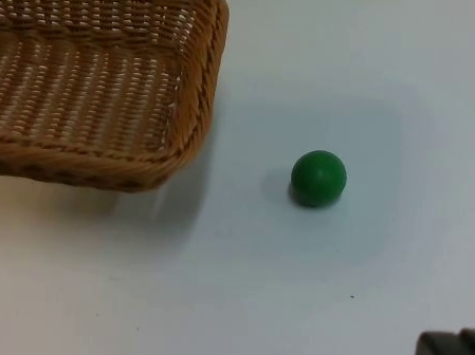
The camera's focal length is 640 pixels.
Between the basket located at [36, 159] and the ball located at [318, 178], how far is it, in inches? Return JSON.
Answer: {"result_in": 8.2}
How much jaw opening does the ball located at [318, 178] require, in inches? Return JSON.
Answer: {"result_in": 1.7}
Camera-to-ball located at [318, 178] range, in inches? Return JSON.
Answer: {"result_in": 19.5}
